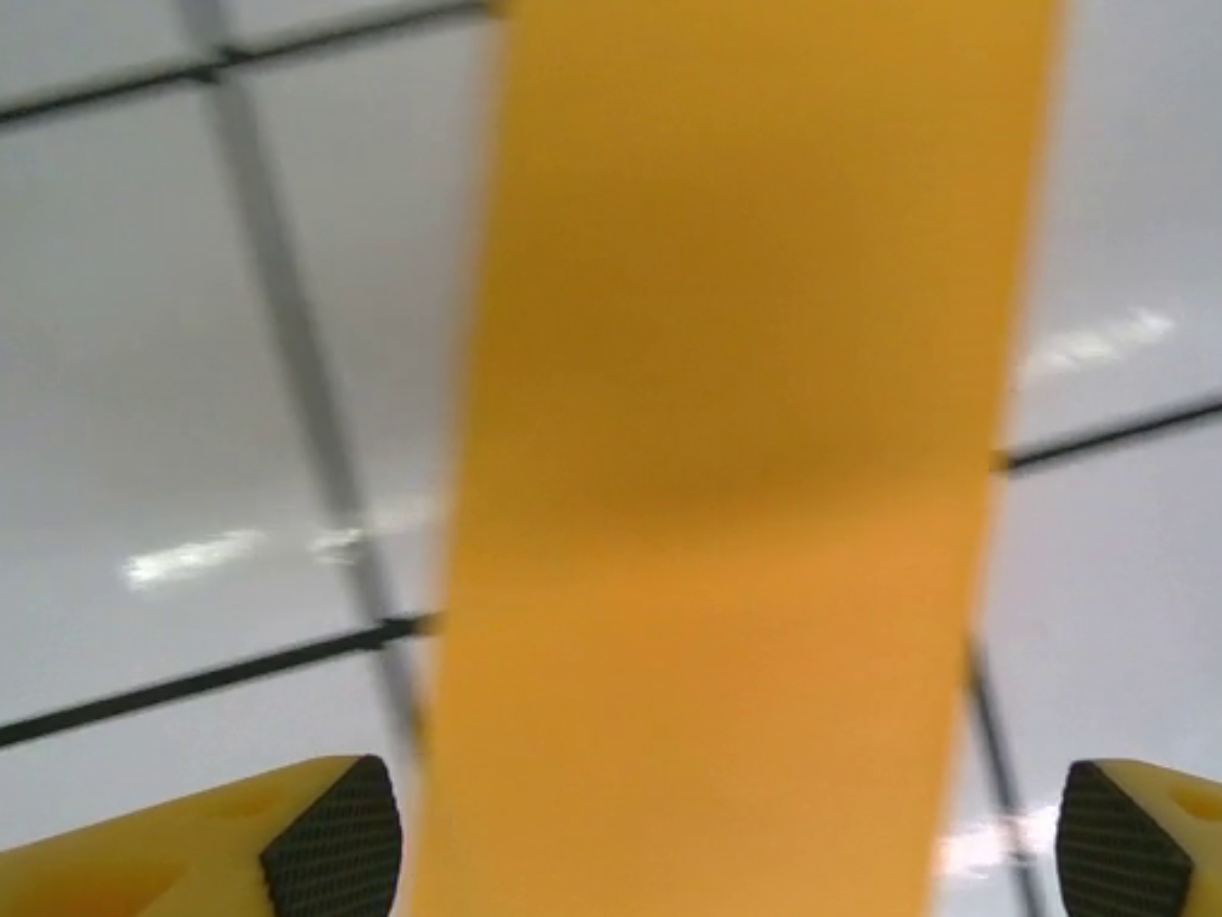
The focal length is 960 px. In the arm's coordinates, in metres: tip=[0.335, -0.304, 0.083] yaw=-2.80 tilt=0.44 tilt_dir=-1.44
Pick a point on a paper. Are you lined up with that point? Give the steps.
Paper: at (770, 155)
Going straight down, the gripper lands at: (682, 636)
Gap right in the image ≈ 0.015 m
Gap up in the image ≈ 0.084 m
Image right, in the arm's axes = (cos(yaw), sin(yaw)) = (cos(-2.80), sin(-2.80)) = (-0.942, -0.335)
Image up, in the arm's axes = (-sin(yaw), cos(yaw)) = (0.335, -0.942)
Move = gap right × image right + gap up × image up = 0.015 × (-0.942, -0.335) + 0.084 × (0.335, -0.942) = (0.014, -0.084) m
Goal = tip + move = (0.335, -0.304) + (0.014, -0.084) = (0.349, -0.388) m
Length of the move = √(0.014² + (-0.084)²) = 0.085 m
Lined up (within 0.02 m)? 0.085 ≥ 0.02, so no
